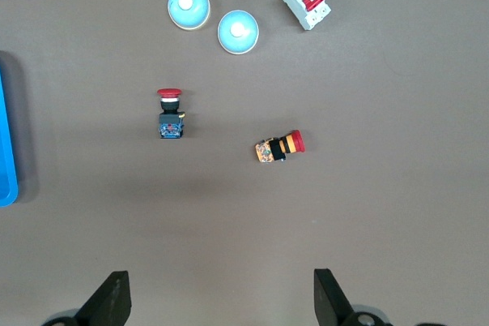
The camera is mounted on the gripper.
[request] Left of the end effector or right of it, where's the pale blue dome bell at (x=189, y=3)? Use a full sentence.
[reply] For alignment with the pale blue dome bell at (x=189, y=3), the direction of travel is left.
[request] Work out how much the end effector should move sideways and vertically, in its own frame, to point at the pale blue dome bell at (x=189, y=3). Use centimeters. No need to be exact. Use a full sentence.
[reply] The alignment correction needed for the pale blue dome bell at (x=189, y=3) in the end effector's frame is 6 centimeters to the left and 25 centimeters up.
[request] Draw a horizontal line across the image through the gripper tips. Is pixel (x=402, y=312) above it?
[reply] No.
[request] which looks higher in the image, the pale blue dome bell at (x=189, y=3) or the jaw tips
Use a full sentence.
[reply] In the image, the pale blue dome bell at (x=189, y=3) appears higher than the jaw tips.
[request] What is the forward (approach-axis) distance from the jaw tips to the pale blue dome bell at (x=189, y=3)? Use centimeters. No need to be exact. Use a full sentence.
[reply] Projected onto the approach axis, the distance from the fingertips to the pale blue dome bell at (x=189, y=3) comes to 31 centimeters.
